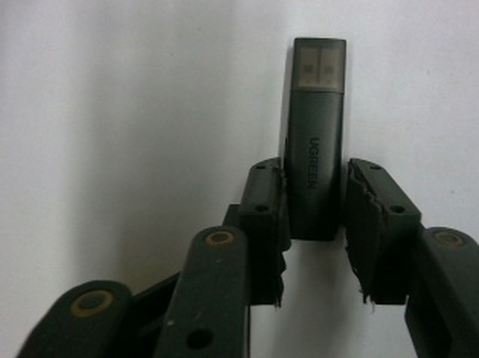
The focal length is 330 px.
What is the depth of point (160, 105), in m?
0.109
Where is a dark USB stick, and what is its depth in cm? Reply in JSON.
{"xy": [313, 139], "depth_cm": 8.9}
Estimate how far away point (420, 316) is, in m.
0.068
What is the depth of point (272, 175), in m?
0.085
